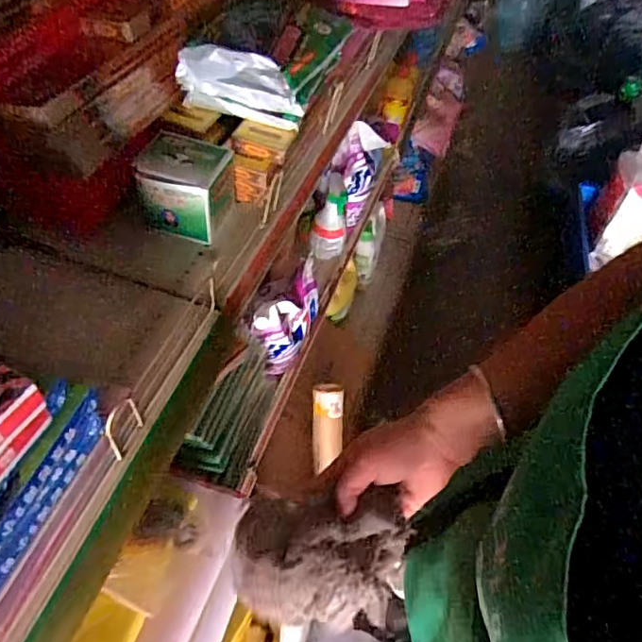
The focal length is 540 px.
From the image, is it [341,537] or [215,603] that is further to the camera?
[215,603]

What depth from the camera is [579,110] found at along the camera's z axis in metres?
1.715

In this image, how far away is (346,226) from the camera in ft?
3.535

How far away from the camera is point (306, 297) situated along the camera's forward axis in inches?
33.61

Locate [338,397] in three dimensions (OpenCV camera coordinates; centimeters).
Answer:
(2.8, 12.2, 87.7)

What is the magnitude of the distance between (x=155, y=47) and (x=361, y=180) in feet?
1.865

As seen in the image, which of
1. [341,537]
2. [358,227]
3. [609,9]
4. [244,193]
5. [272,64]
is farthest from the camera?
[609,9]

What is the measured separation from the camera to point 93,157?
52.3 centimetres

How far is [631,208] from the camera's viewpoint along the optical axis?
1.299 metres

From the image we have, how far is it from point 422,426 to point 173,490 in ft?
1.155

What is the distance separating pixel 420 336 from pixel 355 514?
115.6 centimetres

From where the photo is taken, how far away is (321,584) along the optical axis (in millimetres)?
405

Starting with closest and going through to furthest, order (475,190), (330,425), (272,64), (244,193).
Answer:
(272,64), (244,193), (330,425), (475,190)

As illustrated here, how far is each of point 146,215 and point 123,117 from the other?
0.387ft

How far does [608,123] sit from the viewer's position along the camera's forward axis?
168.5cm

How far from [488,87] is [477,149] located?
0.643ft

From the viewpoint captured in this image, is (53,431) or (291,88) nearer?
(53,431)

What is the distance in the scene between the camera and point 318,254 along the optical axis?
43.34 inches

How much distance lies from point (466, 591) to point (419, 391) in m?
1.154

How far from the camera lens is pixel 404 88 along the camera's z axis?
3.989 ft

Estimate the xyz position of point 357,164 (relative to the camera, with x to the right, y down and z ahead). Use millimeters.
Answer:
(71, -307, 1043)

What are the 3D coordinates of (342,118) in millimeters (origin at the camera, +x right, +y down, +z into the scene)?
(31, -297, 776)
